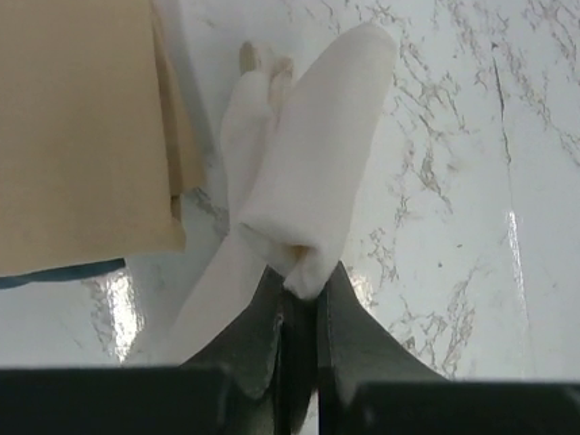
Work out how much farther the point at [431, 106] lies from the camera than the point at [391, 360] does.
[1] 33.4 centimetres
[2] 23.2 centimetres
Answer: 1
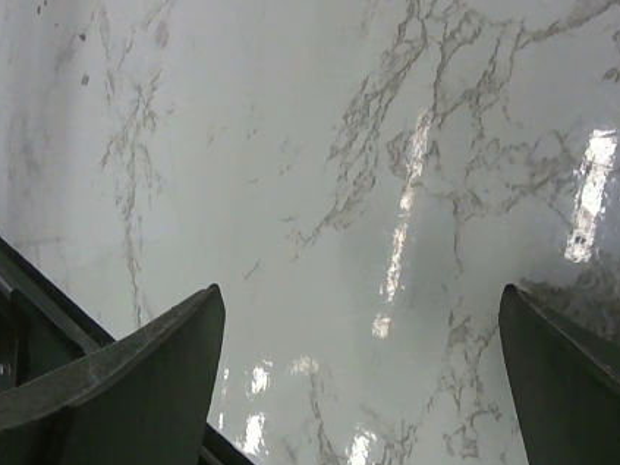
Work out how much farther the point at [296, 379] lies from the camera than the point at [453, 321] does.
[1] 5.5 centimetres
[2] 3.0 centimetres
Answer: 1
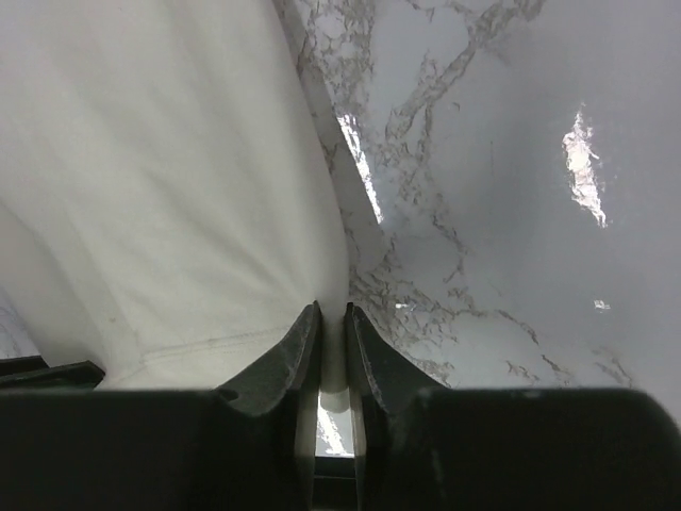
Work out how much farther the point at [43, 159] lies from the camera than the point at [611, 346] does.
[1] 8.2 centimetres
[2] 5.0 centimetres
Answer: 2
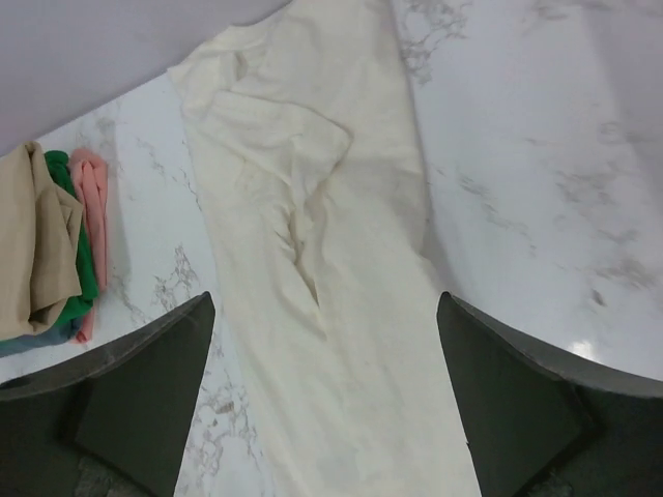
Work out how much farther the point at [135, 178] lies from the camera than the point at [530, 332] does.
[1] 33.3 centimetres
[2] 55.9 centimetres
[3] 19.8 centimetres
Answer: 3
